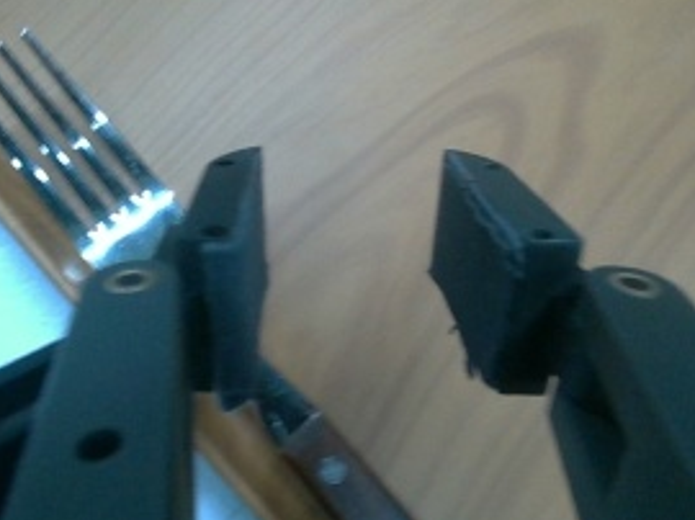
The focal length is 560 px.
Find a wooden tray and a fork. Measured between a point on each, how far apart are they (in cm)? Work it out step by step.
Wooden tray: pixel (637, 68), depth ≈ 16.3 cm
Fork: pixel (135, 209), depth ≈ 13.1 cm
Difference across the image ≈ 14.4 cm
Depth difference = 16.3 - 13.1 = 3.2 cm
Distance = √(difference across the image² + depth difference²) = √(14.4² + 3.2²) = 14.8 cm
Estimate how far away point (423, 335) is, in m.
0.140
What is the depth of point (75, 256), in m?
0.127
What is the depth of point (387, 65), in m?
0.149
